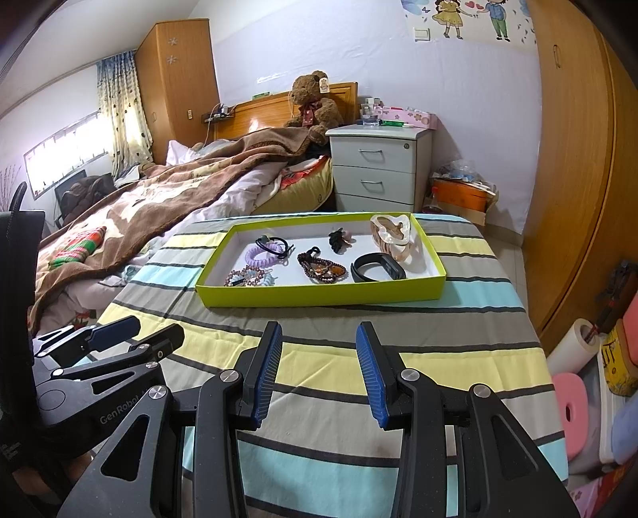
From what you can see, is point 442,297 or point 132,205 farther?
point 132,205

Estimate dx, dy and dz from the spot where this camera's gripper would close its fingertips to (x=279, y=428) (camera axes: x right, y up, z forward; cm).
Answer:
(-3.0, -8.9, 3.1)

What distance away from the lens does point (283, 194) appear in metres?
0.95

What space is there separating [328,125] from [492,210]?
1.03 m

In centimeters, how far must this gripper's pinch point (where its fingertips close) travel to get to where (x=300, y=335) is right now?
11.1

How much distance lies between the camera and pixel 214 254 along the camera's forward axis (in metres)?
0.31

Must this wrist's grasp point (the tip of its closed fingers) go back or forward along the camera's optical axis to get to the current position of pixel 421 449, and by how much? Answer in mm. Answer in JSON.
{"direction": "back", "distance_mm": 83}

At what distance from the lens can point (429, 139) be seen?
1.01 meters

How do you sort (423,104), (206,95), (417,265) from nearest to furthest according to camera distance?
1. (417,265)
2. (423,104)
3. (206,95)

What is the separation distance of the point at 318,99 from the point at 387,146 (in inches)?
20.56

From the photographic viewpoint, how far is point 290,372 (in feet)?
0.66

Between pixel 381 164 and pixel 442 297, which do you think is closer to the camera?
pixel 442 297

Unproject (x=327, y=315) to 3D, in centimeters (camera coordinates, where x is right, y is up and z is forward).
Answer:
(1.1, -4.9, 25.1)

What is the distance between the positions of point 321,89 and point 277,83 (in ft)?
2.32

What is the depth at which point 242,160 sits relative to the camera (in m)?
1.05

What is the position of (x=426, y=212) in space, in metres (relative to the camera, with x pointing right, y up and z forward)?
(0.509, 0.257, 1.047)

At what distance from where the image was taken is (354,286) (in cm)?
23.9

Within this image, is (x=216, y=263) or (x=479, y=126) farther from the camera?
(x=479, y=126)

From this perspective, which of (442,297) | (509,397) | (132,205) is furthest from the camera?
(132,205)

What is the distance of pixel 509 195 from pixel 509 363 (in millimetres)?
1327

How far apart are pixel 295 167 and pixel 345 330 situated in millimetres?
982

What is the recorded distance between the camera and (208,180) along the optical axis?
3.171 ft

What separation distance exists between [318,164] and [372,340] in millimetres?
1114

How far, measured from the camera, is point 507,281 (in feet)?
0.82

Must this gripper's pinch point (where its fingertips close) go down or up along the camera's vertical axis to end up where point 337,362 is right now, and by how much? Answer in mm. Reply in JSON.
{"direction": "down", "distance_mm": 47}

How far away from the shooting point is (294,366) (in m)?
0.21

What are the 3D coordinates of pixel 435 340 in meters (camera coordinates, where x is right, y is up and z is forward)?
(0.113, -0.070, 0.208)
